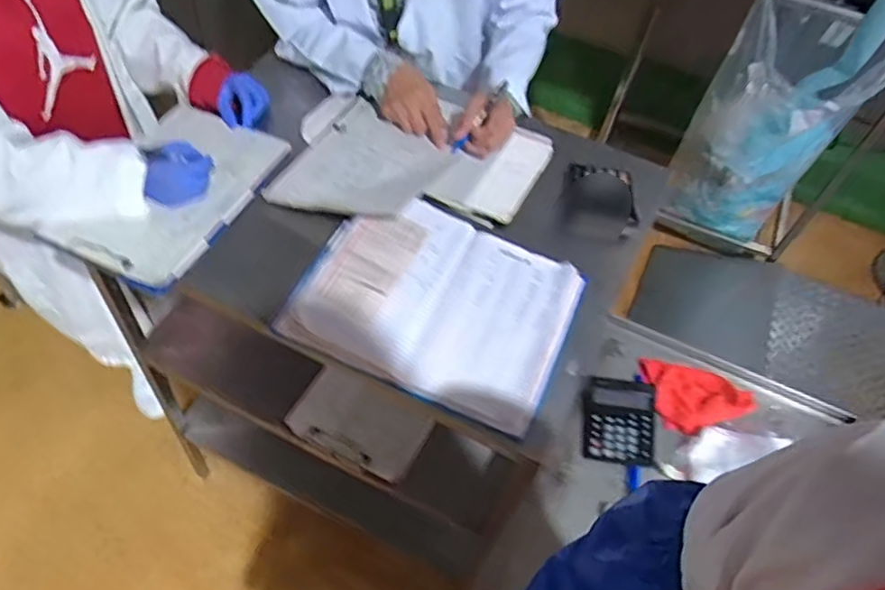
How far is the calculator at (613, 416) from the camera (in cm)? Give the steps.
Opposite edges: (618, 379), (618, 465)
Actual span ≈ 13.3 cm
Span in pixels = 465 - 379 = 86 px
Focal length ≈ 630 px
Depth = focal length * actual span / span in pixels = 630 * 13.3 / 86 = 97.4 cm
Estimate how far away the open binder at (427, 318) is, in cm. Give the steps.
Opposite edges: (319, 255), (558, 359)
Actual span ≈ 34.8 cm
Span in pixels = sqrt((558 - 319)^2 + (359 - 255)^2) = 261 px
Depth = focal length * actual span / span in pixels = 630 * 34.8 / 261 = 84.0 cm
